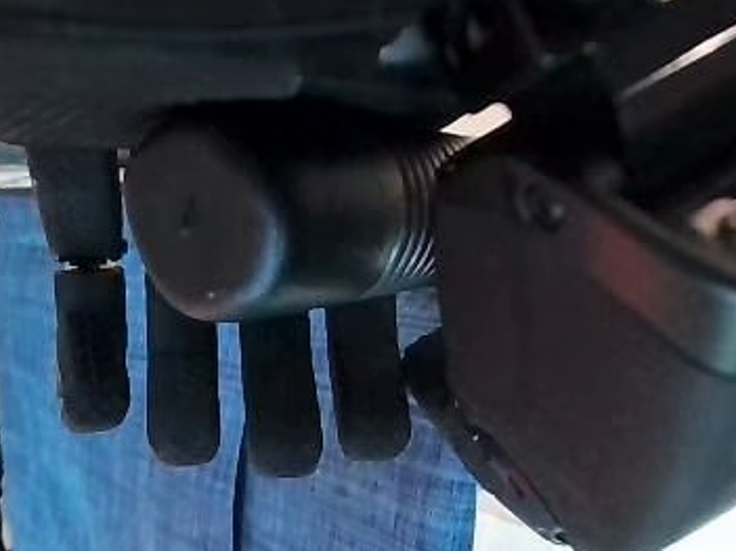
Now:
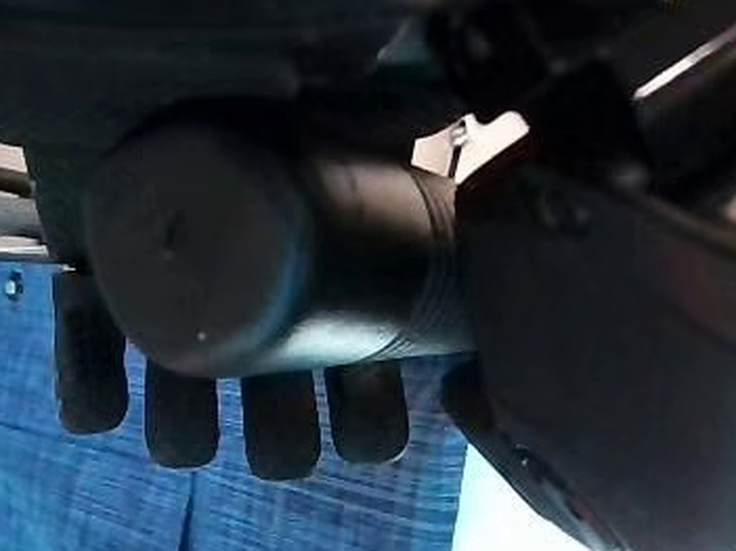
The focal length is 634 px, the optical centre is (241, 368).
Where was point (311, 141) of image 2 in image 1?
on the gripper
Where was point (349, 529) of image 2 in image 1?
hidden
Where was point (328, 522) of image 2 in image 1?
hidden
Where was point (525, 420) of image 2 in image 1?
on the gripper
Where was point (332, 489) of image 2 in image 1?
hidden
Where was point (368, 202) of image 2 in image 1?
on the gripper
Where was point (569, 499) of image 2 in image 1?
on the gripper
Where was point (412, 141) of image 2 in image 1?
on the gripper
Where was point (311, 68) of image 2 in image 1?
on the gripper
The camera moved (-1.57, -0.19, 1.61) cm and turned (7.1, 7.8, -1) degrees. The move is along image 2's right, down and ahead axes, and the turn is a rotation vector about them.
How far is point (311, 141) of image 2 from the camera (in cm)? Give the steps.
Match in image 1: it moves with the camera, so can't triangulate
Estimated depth ≈ 7.4 cm
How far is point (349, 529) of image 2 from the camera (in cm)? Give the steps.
Match in image 1: hidden, so can't triangulate
Estimated depth ≈ 21.8 cm
